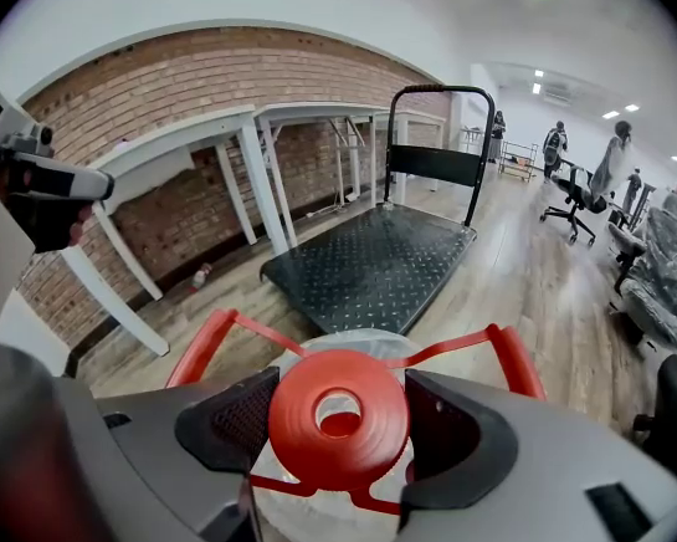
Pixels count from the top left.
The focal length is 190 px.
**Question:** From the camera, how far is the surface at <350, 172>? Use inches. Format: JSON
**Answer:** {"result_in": 66.6}

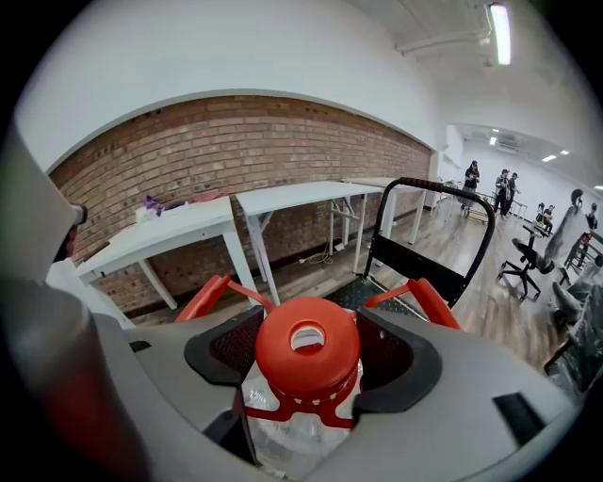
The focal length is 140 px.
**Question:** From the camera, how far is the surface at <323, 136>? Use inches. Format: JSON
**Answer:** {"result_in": 42.4}

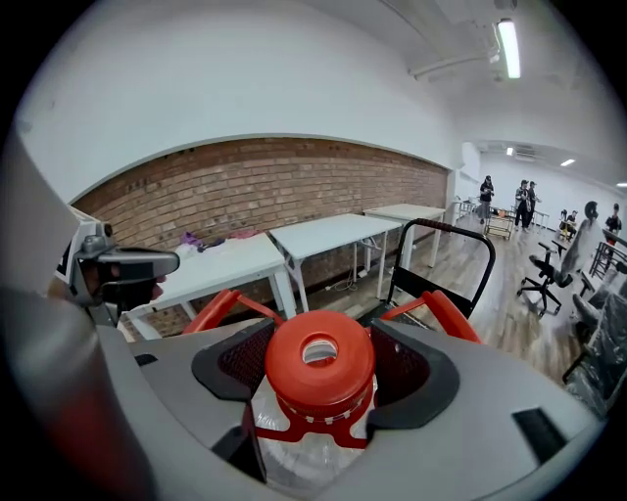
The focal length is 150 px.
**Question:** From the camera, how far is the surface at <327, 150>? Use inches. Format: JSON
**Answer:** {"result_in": 45.0}

